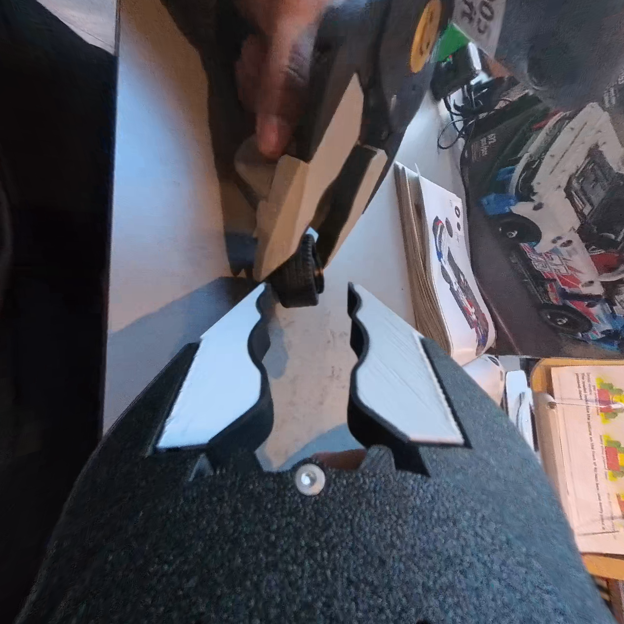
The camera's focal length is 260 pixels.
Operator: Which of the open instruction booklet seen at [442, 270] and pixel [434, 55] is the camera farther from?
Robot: The open instruction booklet seen at [442, 270].
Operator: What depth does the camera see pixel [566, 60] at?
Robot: About 0.100 meters.
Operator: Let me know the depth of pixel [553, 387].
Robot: About 0.416 meters.
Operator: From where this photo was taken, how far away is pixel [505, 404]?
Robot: About 0.503 meters.
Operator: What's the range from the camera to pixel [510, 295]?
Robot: About 0.412 meters.
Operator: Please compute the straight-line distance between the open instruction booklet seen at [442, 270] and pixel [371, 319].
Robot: About 0.274 meters.
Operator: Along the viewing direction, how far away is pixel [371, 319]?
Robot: About 0.106 meters.
